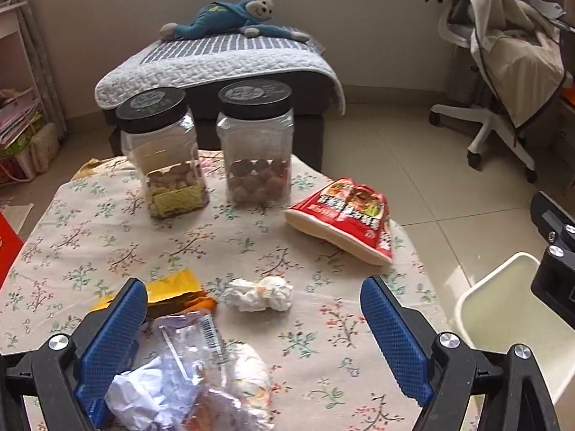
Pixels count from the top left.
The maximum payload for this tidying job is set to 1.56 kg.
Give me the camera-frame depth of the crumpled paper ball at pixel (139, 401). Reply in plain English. Looks like 0.172 m.
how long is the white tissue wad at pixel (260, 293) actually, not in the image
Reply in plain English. around 0.072 m
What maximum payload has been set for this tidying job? The maximum payload has been set to 1.56 kg.
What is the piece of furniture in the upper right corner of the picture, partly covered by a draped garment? It is a wheeled office chair.
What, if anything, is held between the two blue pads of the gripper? The gripper is not holding anything between its pads.
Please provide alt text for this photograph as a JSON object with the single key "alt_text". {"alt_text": "A two-fingered robot gripper with blue pads above a table with a floral cloth, holding assorted wrappers and two clear jars with black lids."}
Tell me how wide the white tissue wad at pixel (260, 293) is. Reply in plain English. About 0.031 m across.
